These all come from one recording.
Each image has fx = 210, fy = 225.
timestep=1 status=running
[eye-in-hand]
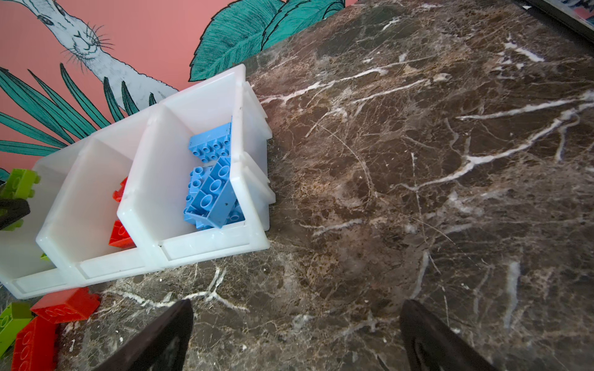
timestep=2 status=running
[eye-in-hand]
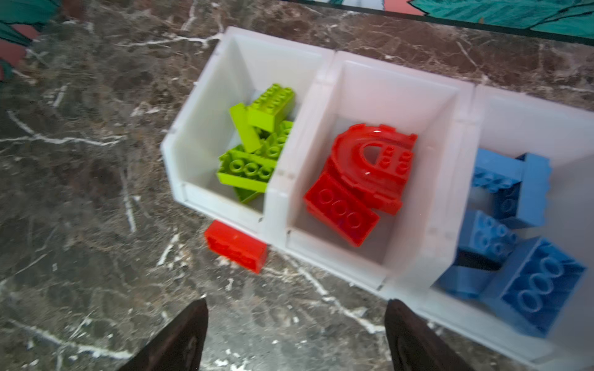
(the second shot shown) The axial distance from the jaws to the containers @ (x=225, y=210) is 120 mm.
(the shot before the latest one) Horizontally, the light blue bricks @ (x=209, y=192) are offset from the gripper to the left.
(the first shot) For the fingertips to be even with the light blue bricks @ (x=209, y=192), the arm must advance 121 mm.
